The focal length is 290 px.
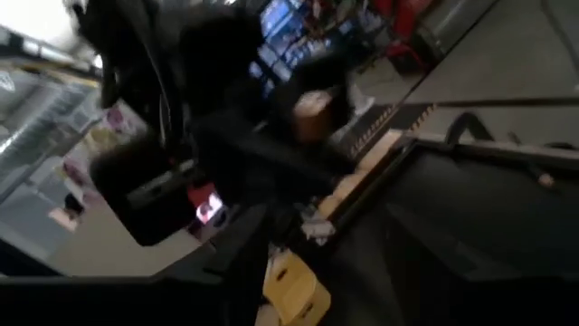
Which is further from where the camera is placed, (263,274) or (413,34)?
(413,34)

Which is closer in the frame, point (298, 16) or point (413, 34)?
point (413, 34)

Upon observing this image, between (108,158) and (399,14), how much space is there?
147.73 inches

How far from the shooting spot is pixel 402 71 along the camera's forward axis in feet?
11.410

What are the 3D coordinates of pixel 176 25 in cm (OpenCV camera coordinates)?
(-6.9, -8.2, 17.3)

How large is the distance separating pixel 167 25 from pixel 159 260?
39.0 centimetres

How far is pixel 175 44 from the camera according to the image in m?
0.181

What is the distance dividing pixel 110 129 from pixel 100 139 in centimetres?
10.4

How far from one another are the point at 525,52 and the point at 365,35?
7.393 feet

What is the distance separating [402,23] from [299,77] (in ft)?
11.922

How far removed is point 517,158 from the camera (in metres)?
0.464

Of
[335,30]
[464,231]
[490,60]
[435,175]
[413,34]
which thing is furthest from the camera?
[335,30]

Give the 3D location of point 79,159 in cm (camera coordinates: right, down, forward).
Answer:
(-159.9, -2.6, 215.3)

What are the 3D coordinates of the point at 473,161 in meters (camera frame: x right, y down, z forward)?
(0.342, -0.003, 0.545)

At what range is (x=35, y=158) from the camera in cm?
350.6

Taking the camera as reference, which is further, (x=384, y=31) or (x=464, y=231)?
(x=384, y=31)

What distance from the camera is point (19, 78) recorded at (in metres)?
3.097

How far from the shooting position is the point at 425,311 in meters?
0.072

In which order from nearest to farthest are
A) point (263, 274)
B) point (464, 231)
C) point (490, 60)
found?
point (263, 274) → point (464, 231) → point (490, 60)

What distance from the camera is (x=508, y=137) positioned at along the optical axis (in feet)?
5.431

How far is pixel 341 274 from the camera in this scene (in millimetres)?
584

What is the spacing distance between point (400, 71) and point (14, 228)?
4.843 meters

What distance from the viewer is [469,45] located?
2.856 m
